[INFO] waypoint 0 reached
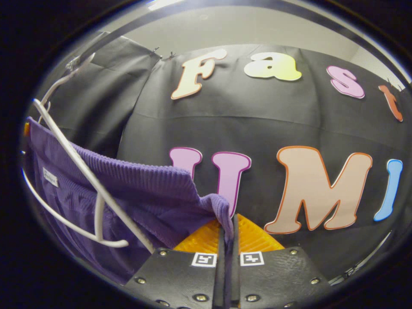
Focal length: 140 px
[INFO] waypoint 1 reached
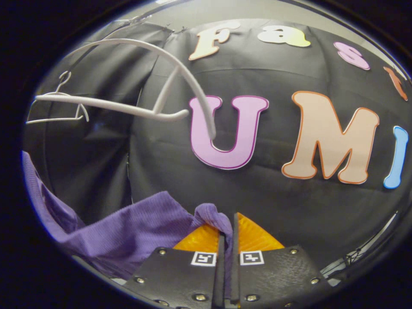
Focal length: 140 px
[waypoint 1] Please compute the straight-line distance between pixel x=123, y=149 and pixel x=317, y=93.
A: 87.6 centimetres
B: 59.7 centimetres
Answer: A
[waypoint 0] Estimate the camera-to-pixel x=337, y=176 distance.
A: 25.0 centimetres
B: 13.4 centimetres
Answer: A
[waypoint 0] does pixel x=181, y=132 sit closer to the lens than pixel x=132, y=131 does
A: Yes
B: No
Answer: A
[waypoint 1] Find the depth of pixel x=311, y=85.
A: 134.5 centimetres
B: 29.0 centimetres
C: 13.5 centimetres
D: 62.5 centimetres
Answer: B
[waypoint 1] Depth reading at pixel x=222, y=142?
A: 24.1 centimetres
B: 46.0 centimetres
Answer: B
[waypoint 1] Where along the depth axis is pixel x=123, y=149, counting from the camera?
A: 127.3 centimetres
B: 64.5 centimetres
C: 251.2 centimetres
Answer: B
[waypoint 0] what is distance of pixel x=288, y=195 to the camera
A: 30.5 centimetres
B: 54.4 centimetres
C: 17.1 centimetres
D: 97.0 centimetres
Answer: A
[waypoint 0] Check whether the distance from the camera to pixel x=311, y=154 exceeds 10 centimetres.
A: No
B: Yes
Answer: B
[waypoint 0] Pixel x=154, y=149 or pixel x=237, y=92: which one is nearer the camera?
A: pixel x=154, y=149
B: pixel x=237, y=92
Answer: B
